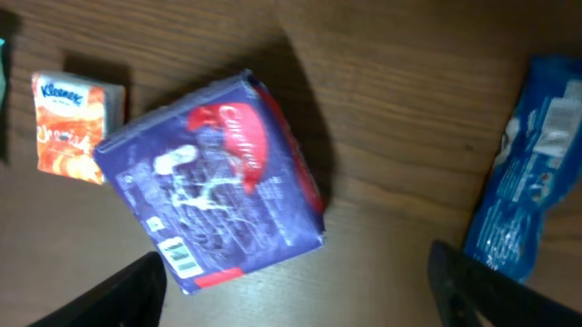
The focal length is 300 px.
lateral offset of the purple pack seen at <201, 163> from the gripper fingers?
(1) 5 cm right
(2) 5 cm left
(2) 5 cm left

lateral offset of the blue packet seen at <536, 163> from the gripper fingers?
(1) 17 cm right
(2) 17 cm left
(1) 17 cm right

